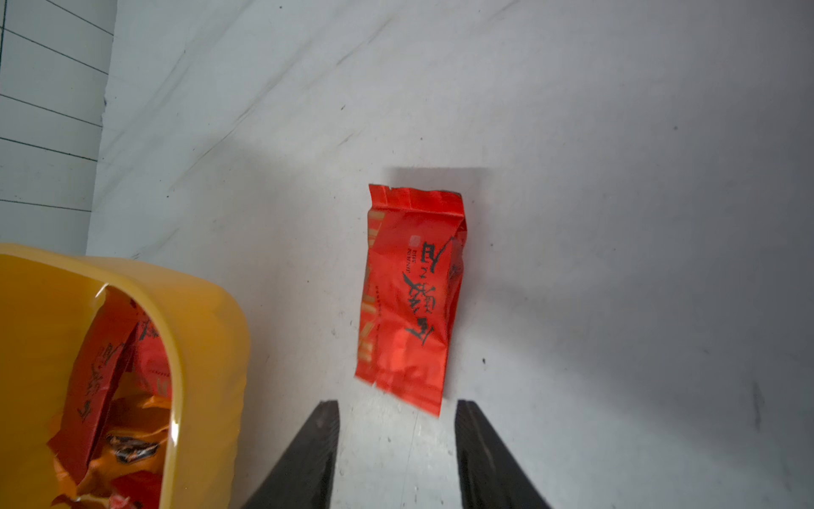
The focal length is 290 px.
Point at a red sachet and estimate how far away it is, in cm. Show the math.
Pixel: (416, 221)
Edges: (403, 399), (419, 190)
Size in the image = sqrt((419 - 403)**2 + (399 - 190)**2) = 210 px
Real size ~ 10.4 cm
Distance = focal length * real size / size in the image = 290 * 10.4 / 210 = 14.4 cm
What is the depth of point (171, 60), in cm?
33.3
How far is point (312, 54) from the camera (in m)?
0.209
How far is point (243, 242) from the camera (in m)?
0.240
